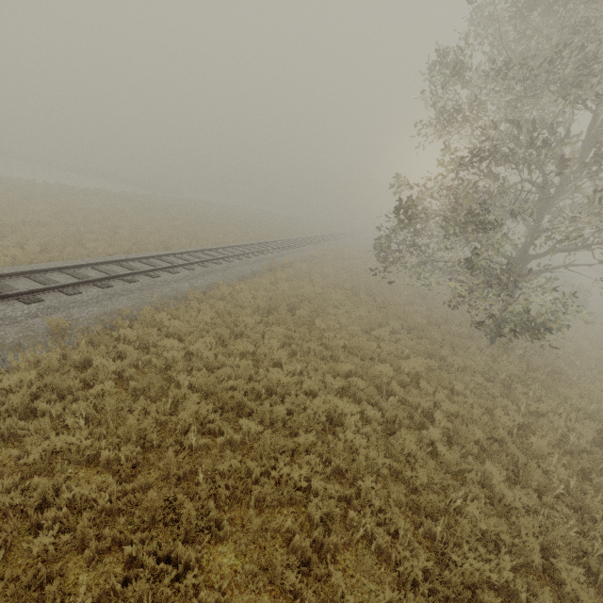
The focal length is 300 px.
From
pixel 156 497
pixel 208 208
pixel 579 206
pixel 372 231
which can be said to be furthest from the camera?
pixel 372 231

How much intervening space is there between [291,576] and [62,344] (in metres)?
7.36

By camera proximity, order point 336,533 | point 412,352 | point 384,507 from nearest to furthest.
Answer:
point 336,533 → point 384,507 → point 412,352

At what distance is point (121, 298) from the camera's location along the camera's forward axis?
33.5 ft

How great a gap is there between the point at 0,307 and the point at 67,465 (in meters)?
5.40

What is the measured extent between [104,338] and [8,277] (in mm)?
4718

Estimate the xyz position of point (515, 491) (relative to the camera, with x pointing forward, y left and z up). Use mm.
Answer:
(5789, -4116, -3645)

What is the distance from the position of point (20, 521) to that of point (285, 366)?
590 centimetres

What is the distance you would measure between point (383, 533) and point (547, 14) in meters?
15.6

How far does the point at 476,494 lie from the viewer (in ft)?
20.3

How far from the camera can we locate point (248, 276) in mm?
16219

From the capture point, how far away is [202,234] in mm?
24406

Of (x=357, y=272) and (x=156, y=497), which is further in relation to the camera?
(x=357, y=272)

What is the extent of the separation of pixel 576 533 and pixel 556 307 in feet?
23.5

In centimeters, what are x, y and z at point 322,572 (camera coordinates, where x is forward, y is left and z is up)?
(431, -30, -387)

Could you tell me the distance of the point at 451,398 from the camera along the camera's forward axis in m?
9.25

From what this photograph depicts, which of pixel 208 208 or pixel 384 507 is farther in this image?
pixel 208 208

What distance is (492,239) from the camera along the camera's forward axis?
9.42 m

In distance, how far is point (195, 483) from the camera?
5.30 m

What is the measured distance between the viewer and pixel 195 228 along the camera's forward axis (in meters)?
26.4

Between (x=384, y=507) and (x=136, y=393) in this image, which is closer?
(x=384, y=507)
